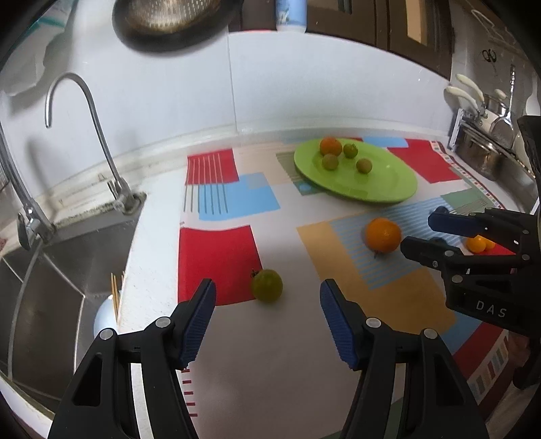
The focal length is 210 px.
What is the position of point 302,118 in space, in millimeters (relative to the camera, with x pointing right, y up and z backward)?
(69, 225, -375)

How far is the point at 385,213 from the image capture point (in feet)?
0.821

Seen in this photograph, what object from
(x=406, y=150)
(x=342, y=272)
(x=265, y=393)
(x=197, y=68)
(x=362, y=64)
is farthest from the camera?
(x=406, y=150)

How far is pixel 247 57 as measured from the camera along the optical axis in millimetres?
266

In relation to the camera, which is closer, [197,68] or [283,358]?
[283,358]

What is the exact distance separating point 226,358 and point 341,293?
4.21 inches

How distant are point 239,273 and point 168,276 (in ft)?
0.255

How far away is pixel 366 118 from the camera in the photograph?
397mm

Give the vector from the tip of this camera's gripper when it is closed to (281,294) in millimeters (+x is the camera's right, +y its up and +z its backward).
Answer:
(12, -24, -48)

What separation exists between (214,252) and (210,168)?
0.600ft

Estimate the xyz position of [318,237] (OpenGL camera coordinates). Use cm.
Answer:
(5.6, -1.0, -22.5)

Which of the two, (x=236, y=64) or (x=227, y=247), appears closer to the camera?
(x=227, y=247)

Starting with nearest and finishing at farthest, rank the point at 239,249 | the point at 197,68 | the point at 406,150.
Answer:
the point at 239,249, the point at 197,68, the point at 406,150

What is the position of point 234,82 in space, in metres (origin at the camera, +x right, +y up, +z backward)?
(-0.059, 0.259, -0.296)

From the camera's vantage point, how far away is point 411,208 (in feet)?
0.841

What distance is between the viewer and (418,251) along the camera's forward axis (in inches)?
4.80

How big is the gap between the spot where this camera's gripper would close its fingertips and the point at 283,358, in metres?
0.067

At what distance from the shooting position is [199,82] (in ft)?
0.915

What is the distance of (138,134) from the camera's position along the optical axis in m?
0.308

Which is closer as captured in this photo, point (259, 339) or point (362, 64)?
point (259, 339)

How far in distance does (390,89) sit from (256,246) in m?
0.479

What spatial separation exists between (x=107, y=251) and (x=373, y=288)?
0.429 metres

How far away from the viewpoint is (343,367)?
0.418 feet

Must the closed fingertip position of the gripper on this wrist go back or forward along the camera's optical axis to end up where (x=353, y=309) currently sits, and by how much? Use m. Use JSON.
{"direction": "back", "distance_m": 0.048}

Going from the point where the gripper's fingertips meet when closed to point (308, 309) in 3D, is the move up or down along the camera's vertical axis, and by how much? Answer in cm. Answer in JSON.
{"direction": "down", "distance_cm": 3.5}

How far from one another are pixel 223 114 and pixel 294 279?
0.315 metres

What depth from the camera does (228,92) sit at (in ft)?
1.007
